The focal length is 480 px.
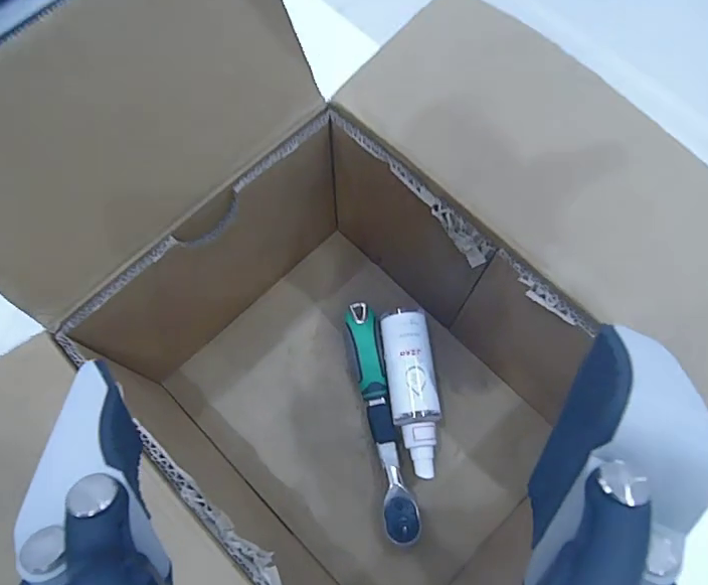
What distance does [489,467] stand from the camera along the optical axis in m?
0.39

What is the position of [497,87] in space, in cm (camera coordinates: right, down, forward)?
(9.2, -13.1, 31.7)

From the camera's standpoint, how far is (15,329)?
0.45 meters

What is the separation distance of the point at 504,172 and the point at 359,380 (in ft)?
0.64

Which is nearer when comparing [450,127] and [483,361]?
[450,127]

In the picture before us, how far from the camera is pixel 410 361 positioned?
37.9 centimetres

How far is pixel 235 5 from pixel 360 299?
0.25 meters

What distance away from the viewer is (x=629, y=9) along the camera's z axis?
4.917 feet

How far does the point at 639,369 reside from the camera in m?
0.08

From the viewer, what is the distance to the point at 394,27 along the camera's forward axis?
4.802 feet

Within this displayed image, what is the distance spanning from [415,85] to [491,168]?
7.9cm

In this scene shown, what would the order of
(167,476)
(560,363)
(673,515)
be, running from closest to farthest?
(673,515)
(167,476)
(560,363)

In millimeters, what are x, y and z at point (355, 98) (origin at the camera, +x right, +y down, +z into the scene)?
(0, -127, 331)

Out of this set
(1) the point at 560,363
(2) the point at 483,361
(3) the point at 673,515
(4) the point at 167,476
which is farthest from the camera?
(2) the point at 483,361

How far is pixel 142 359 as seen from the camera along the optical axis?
37.1 centimetres

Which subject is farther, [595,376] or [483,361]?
[483,361]

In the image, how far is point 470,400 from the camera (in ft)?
1.34

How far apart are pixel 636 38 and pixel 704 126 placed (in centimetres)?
35.4

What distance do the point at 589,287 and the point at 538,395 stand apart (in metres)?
0.13

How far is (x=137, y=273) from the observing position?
29.8 cm

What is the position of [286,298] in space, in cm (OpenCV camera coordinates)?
(-6.4, 1.1, 44.7)

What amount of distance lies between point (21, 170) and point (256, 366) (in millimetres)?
233

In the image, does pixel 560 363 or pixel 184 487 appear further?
pixel 560 363
